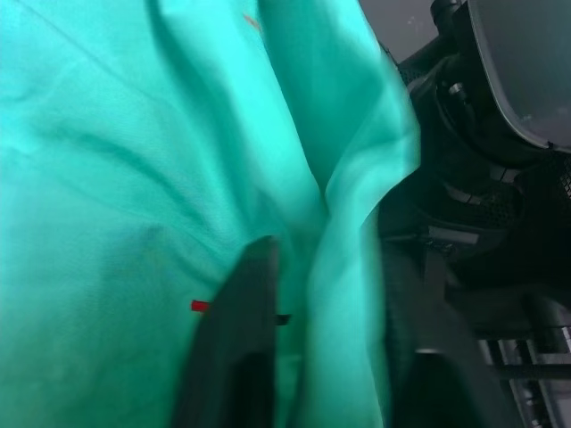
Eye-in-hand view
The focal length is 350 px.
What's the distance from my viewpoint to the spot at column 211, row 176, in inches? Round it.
Around 4 inches.

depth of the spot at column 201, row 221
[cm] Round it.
Around 10 centimetres.

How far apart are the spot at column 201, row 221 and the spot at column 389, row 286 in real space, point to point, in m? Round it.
Around 0.06 metres.

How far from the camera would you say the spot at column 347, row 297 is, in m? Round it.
Around 0.07 metres.

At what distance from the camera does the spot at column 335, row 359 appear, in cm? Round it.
Around 6 centimetres.

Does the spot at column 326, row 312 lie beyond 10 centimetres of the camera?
No.

